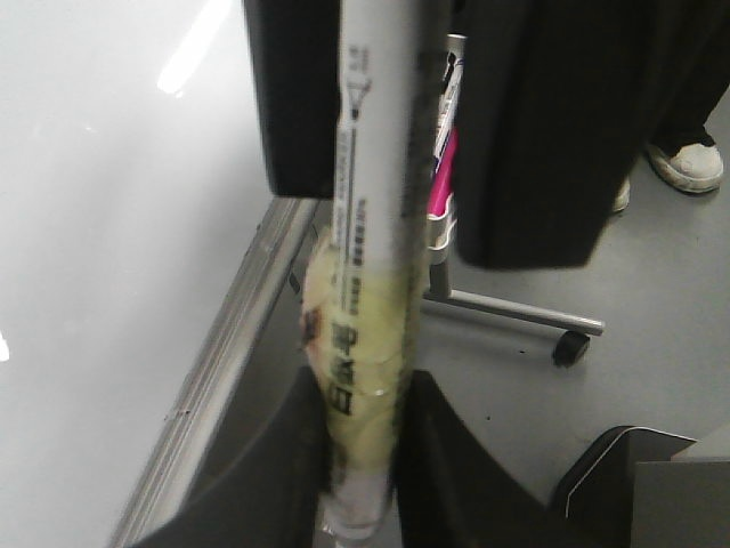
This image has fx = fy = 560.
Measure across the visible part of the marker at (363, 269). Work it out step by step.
Actual size ≈ 1.9 cm
Opposite edges: (309, 262), (423, 277)
Size in the image = √((423 - 309)² + (277 - 262)²) = 115 px
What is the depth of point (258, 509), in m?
0.067
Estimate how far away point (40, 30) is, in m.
0.181
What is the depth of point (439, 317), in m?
1.051
